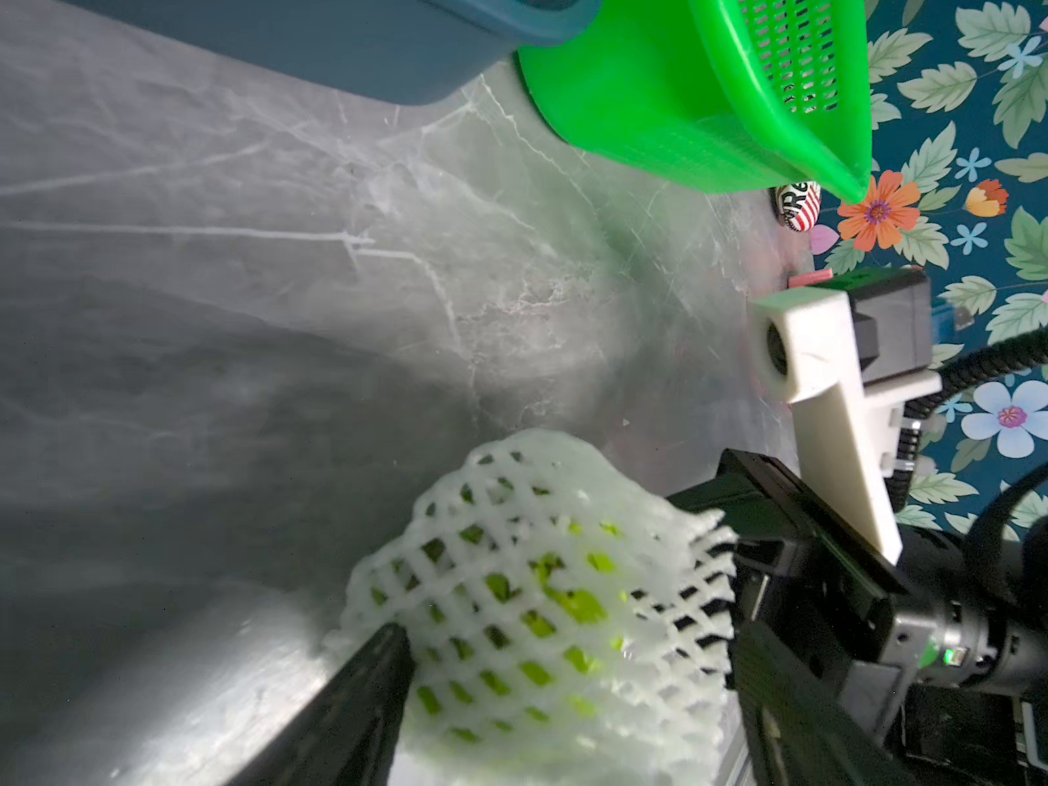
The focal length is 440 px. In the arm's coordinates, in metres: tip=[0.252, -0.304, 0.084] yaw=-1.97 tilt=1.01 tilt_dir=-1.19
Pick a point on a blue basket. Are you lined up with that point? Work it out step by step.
Blue basket: at (391, 50)
Spot straight below the gripper: (582, 644)
Error right in the picture ≈ -0.037 m
Error up in the picture ≈ 0.133 m
Picture right, in the arm's axes = (cos(yaw), sin(yaw)) = (cos(-1.97), sin(-1.97)) = (-0.389, -0.921)
Picture up, in the arm's axes = (-sin(yaw), cos(yaw)) = (0.921, -0.389)
Move = error right × picture right + error up × picture up = -0.037 × (-0.389, -0.921) + 0.133 × (0.921, -0.389) = (0.137, -0.018) m
Target = tip + move = (0.252, -0.304) + (0.137, -0.018) = (0.389, -0.322) m
Distance to move = √(0.137² + (-0.018)²) = 0.138 m
Lined up (within 0.02 m)? 0.138 ≥ 0.02, so no
